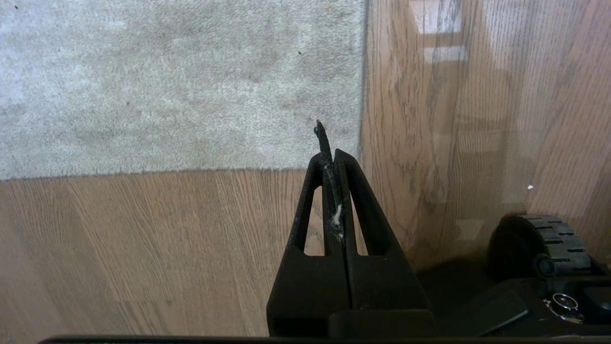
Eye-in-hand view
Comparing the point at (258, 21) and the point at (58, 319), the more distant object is the point at (58, 319).
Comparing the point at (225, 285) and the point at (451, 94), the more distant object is the point at (225, 285).
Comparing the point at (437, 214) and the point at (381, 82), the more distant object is the point at (437, 214).
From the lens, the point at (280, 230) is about 54.5 centimeters away.
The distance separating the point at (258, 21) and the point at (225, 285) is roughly 46.6 centimeters.
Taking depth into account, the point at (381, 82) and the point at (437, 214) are 24.7 centimeters apart.
